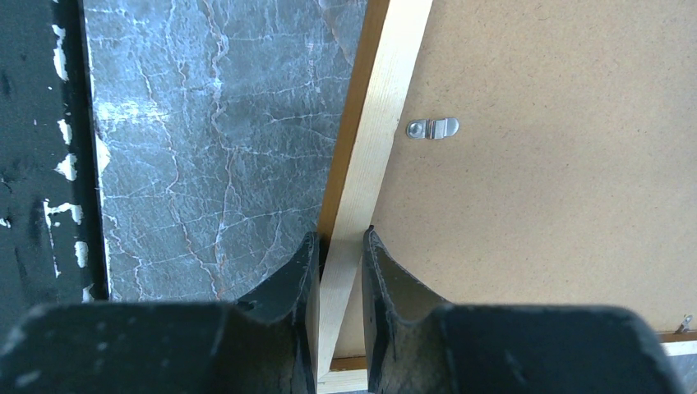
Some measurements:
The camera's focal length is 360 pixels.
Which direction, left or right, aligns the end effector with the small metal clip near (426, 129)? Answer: right
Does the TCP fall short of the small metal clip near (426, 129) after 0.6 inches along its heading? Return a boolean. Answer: true
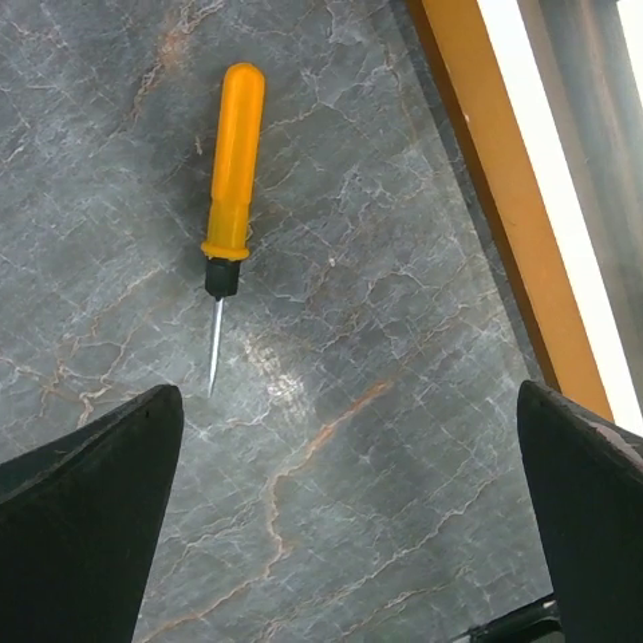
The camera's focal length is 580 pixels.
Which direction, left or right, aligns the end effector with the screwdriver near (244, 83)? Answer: left
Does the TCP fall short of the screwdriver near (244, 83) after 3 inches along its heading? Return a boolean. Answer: true
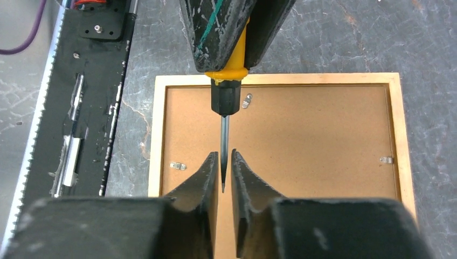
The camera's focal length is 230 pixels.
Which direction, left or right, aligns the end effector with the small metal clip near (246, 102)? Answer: right
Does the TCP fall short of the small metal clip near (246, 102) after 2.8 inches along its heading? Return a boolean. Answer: true
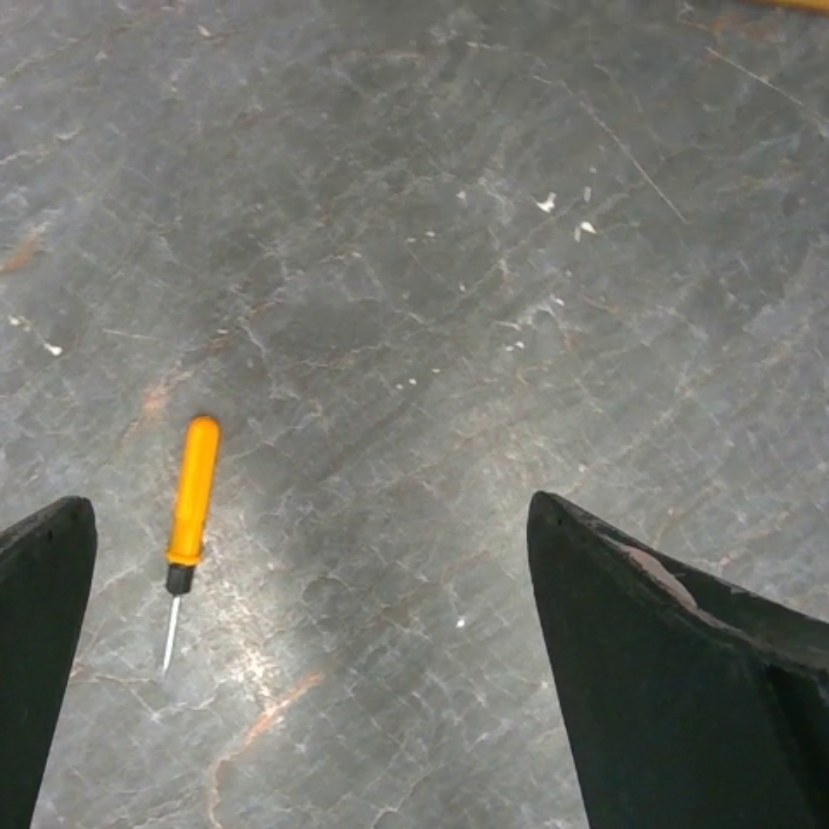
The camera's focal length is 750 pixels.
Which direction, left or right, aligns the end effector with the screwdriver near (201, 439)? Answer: left
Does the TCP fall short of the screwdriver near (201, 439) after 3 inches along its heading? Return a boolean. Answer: true
